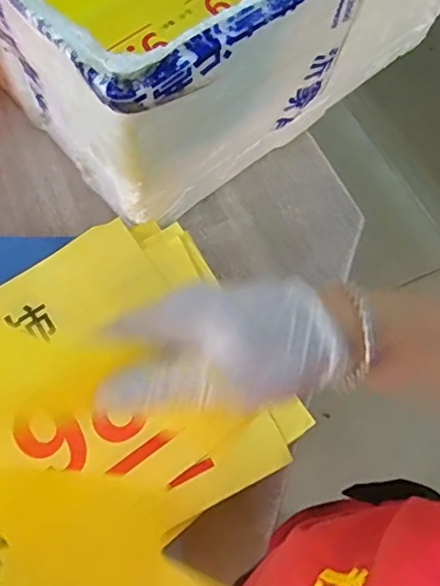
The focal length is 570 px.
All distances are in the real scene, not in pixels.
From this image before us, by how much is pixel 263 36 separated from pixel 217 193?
21.3 cm

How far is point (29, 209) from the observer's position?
566 mm

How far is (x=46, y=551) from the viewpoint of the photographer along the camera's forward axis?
334mm

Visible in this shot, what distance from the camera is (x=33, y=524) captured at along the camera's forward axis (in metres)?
0.334

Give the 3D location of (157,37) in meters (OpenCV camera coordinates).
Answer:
(-0.072, -0.298, 0.622)

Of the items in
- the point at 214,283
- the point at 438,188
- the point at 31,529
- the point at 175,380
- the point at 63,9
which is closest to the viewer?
the point at 175,380

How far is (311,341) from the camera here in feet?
0.870

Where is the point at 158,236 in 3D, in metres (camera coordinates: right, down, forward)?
(-0.057, -0.054, 0.520)

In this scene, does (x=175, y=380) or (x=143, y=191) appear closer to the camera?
(x=175, y=380)

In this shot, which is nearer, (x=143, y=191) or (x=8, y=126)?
(x=143, y=191)

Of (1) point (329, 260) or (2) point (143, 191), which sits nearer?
(2) point (143, 191)

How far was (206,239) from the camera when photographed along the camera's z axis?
573 millimetres

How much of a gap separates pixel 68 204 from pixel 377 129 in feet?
4.201

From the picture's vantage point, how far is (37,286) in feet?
1.613

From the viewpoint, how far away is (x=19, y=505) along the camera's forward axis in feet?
1.093

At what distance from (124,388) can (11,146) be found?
0.431 meters

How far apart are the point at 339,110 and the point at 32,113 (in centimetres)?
118.0

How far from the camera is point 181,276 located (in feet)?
1.672

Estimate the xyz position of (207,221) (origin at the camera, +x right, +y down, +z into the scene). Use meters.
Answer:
(-0.013, -0.076, 0.579)

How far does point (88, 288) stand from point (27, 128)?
22.9 centimetres

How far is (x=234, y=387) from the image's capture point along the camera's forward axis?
256 millimetres

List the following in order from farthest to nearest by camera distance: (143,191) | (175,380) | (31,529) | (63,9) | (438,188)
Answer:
(438,188) > (63,9) > (143,191) > (31,529) > (175,380)

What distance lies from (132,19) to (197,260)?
0.302m
